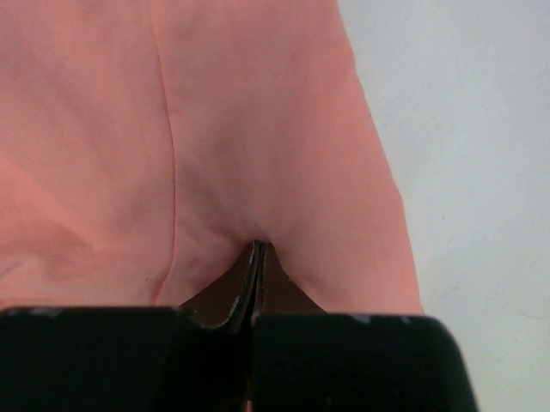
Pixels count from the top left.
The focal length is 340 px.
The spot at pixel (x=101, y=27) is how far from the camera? 12.1 cm
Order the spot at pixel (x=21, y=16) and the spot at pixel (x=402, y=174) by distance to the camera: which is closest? The spot at pixel (x=21, y=16)
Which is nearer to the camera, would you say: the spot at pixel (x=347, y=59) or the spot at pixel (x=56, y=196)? The spot at pixel (x=56, y=196)
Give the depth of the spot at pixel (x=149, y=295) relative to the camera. 14.3 cm
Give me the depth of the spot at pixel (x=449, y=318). 18.9 cm
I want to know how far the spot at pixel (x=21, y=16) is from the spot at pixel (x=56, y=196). 6.2 cm
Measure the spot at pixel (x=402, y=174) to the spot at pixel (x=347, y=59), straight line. 6.1 cm
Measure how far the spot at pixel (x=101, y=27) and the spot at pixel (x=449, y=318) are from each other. 21.7 cm
